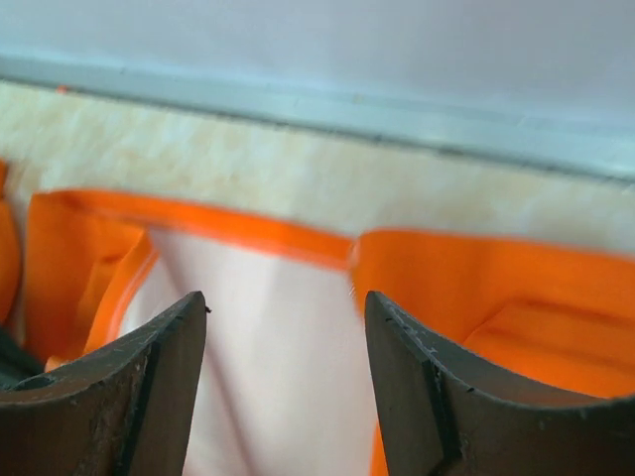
From the lens, the spot at (591, 285) is about 17.9 centimeters away.
Going straight from the spot at (546, 303) to the spot at (196, 174) covers 22.8 centimeters.
Of the spot at (350, 203) and the spot at (196, 174), the lower depth value goes to the spot at (350, 203).
The camera's distance to the spot at (546, 303) comes out to 19.3 centimeters.
The distance between the lens and the spot at (628, 79) is 19.3 centimeters.
The camera is separated from the spot at (61, 105) by 36.4 centimeters.
The spot at (136, 74) is at a depth of 36.1 centimeters.
